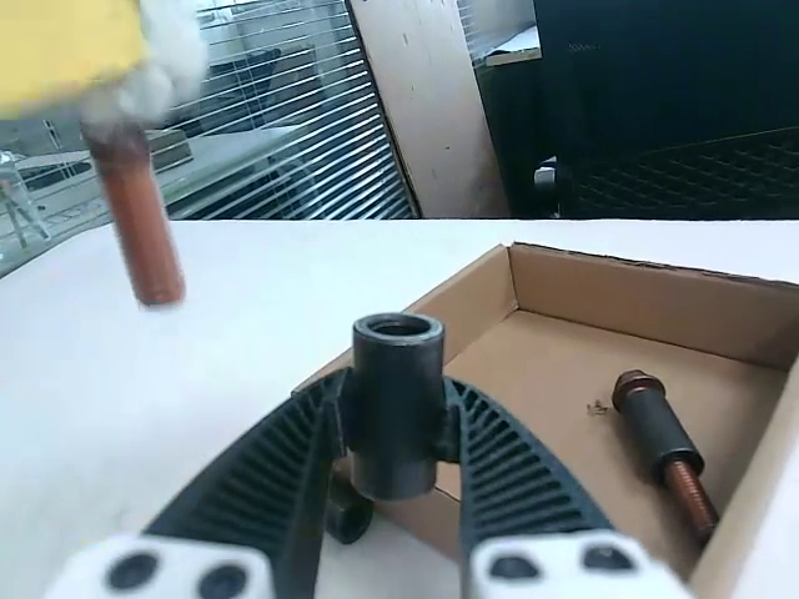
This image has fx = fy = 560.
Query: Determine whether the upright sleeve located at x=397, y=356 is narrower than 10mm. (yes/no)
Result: No.
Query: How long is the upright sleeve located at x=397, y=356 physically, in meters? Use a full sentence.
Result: The real-world length of the upright sleeve located at x=397, y=356 comes to approximately 0.039m.
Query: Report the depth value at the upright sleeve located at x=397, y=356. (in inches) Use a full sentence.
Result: The upright sleeve located at x=397, y=356 is at a depth of 4.3in.
